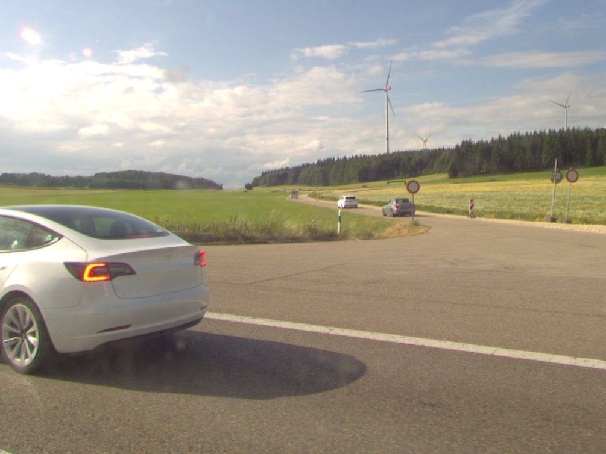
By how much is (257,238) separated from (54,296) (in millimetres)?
16999

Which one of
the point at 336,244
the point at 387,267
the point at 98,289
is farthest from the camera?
the point at 336,244

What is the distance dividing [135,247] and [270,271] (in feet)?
24.5

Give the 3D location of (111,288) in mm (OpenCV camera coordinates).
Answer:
(-1625, 501, 5115)

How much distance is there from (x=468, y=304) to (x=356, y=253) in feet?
26.6

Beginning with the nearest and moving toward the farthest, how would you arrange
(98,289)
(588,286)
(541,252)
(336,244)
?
(98,289), (588,286), (541,252), (336,244)

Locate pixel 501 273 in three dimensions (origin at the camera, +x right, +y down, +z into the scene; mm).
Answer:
(4079, 917, 12101)

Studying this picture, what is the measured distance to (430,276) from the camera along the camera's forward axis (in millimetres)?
11765

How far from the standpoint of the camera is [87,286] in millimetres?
5065

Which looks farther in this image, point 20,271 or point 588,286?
point 588,286

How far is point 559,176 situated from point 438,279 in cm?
2549

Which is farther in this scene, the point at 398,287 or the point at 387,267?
the point at 387,267

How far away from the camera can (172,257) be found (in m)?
5.54

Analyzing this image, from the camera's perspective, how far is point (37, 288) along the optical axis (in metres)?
5.16

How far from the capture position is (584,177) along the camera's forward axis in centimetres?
3207

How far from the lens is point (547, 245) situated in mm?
18753

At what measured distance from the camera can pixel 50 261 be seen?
5254mm

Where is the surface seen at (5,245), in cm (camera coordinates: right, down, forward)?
(-288, 17, 586)

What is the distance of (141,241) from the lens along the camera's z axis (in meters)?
5.56

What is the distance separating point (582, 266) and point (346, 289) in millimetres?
6204

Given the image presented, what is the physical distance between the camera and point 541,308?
8.16m

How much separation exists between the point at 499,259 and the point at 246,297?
775 cm

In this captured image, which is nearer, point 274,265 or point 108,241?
point 108,241
